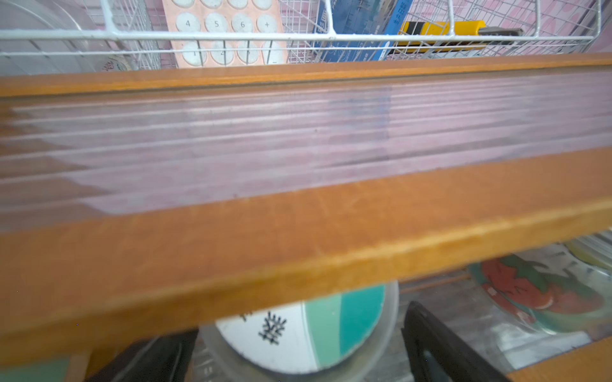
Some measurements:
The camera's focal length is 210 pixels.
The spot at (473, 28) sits 18.8 cm from the camera.
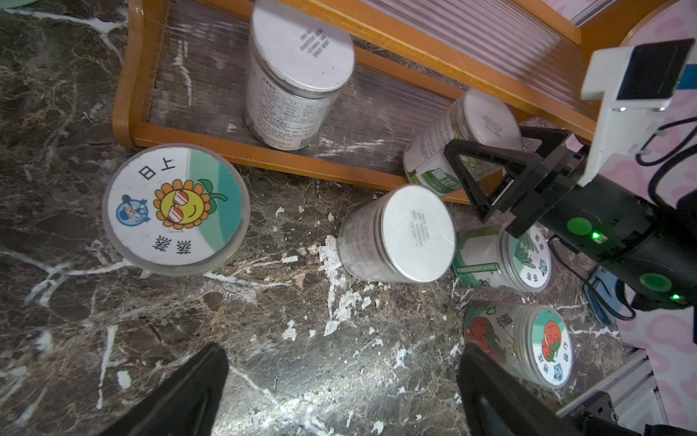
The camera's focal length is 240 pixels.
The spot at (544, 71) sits 25.3 cm from the camera.
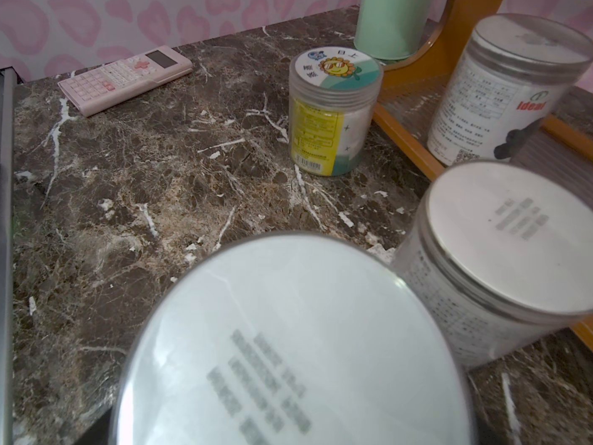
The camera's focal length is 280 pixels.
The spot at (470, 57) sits 23.9 cm from the camera.
